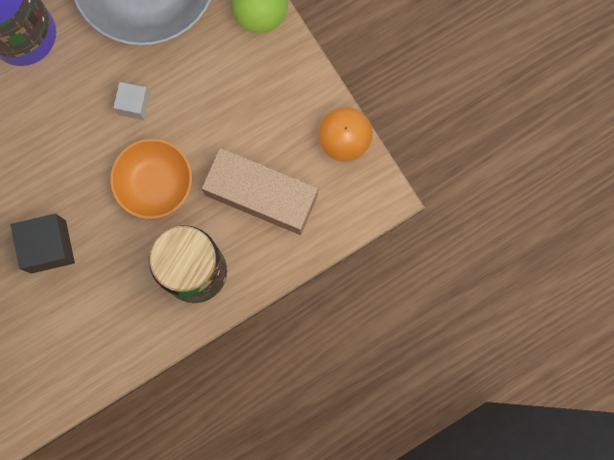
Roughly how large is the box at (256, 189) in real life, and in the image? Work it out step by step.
Physical span ≈ 13.2 cm
Opposite edges: (210, 170), (310, 212)
Span in pixels = √((310 − 210)² + (212 − 170)²) = 108 px
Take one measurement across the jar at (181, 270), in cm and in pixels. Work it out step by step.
Physical span ≈ 7.6 cm
Opposite edges: (164, 288), (212, 240)
Span in pixels = √((212 − 164)² + (288 − 240)²) = 68 px
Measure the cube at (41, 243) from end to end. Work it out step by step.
Physical span ≈ 6.6 cm
Opposite edges: (16, 249), (69, 237)
Span in pixels = √((69 − 16)² + (249 − 237)²) = 54 px
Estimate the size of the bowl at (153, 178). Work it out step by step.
Physical span ≈ 10.0 cm
Opposite edges: (110, 178), (191, 178)
Span in pixels = 191 − 110 = 81 px
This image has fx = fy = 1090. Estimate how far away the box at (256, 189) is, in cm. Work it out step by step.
Distance from the camera = focal length × physical span ÷ span in pixels = 1090 × 13.2 ÷ 108 = 133.2 cm
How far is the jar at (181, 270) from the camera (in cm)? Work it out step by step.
Distance from the camera = focal length × physical span ÷ span in pixels = 1090 × 7.6 ÷ 68 = 121.8 cm
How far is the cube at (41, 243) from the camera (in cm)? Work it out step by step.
Distance from the camera = focal length × physical span ÷ span in pixels = 1090 × 6.6 ÷ 54 = 133.2 cm
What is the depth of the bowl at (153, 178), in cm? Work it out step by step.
Distance from the camera = focal length × physical span ÷ span in pixels = 1090 × 10.0 ÷ 81 = 134.6 cm
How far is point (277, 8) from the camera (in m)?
1.352
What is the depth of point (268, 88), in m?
1.394
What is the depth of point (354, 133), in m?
1.323
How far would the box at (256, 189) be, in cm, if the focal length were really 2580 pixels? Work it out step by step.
Distance from the camera = focal length × physical span ÷ span in pixels = 2580 × 13.2 ÷ 108 = 315.3 cm
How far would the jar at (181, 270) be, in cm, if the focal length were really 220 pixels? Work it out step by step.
Distance from the camera = focal length × physical span ÷ span in pixels = 220 × 7.6 ÷ 68 = 24.6 cm
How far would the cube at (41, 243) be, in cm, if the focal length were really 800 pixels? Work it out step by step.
Distance from the camera = focal length × physical span ÷ span in pixels = 800 × 6.6 ÷ 54 = 97.8 cm
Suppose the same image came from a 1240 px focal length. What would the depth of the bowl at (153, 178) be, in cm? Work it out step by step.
Distance from the camera = focal length × physical span ÷ span in pixels = 1240 × 10.0 ÷ 81 = 153.1 cm
